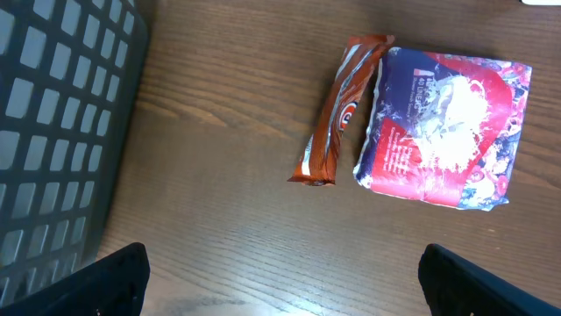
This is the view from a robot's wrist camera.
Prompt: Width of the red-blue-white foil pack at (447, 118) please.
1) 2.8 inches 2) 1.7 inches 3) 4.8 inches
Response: 3)

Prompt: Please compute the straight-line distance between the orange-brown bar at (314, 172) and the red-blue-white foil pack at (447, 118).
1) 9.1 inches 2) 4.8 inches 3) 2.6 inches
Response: 2)

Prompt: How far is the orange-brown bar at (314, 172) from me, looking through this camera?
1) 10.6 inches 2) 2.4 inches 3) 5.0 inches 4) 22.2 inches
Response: 1)

